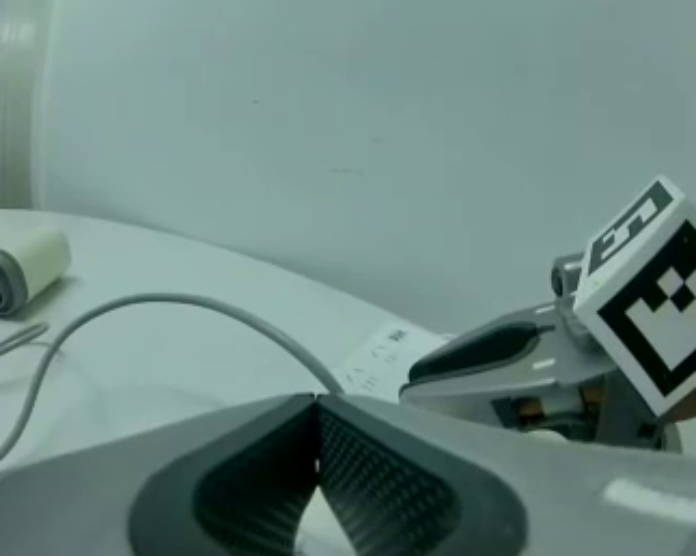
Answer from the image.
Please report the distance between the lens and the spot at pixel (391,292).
It's 47.7 cm away.
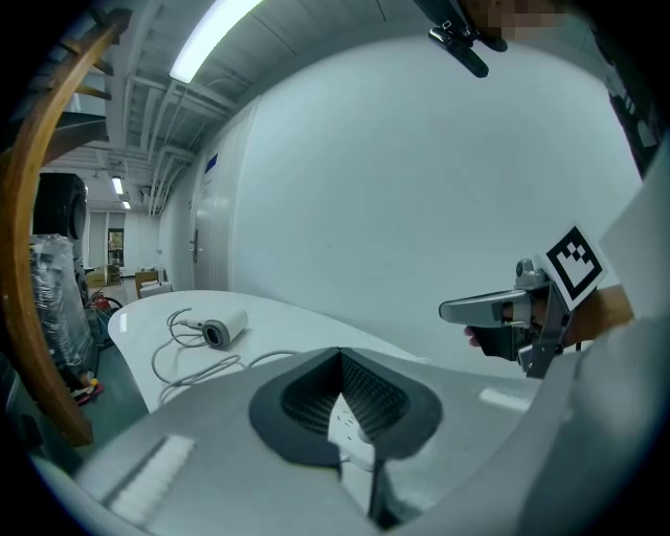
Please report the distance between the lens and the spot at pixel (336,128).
It's 48.3 cm away.
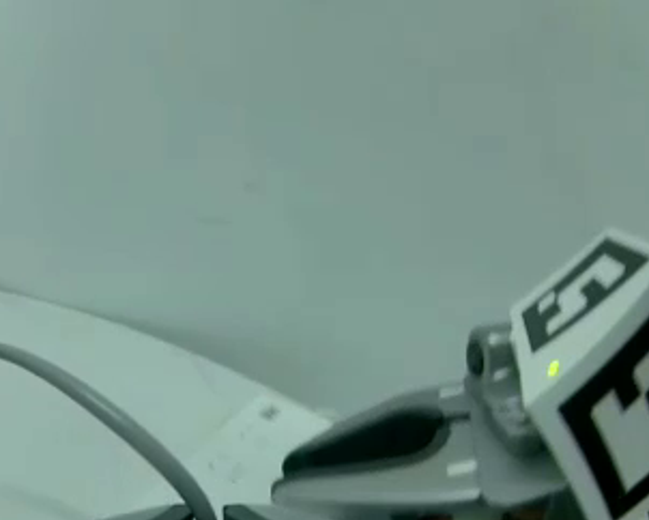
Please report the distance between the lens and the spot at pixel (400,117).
It's 40.7 cm away.
